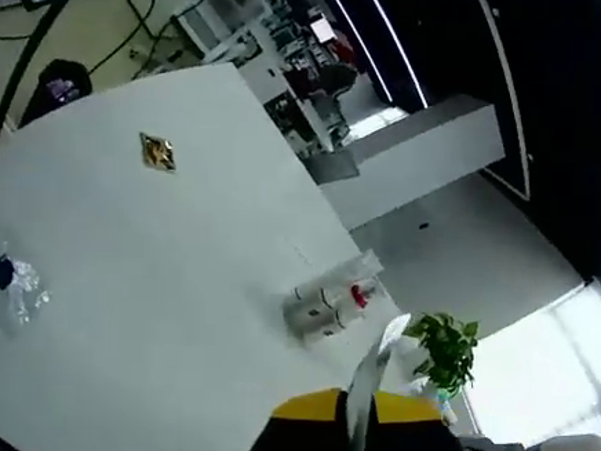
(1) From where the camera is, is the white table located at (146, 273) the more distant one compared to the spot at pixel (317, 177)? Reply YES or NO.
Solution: NO.
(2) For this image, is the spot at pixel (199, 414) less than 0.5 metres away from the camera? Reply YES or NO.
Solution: YES.
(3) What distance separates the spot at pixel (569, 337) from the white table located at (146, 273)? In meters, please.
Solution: 2.99 metres.
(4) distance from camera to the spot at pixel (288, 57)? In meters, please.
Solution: 2.90 metres.
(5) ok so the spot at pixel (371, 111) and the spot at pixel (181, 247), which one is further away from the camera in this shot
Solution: The spot at pixel (371, 111).
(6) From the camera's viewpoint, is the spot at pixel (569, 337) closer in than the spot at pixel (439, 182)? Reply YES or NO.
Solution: YES.
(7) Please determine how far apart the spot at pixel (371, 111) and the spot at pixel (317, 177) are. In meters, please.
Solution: 3.90 metres.
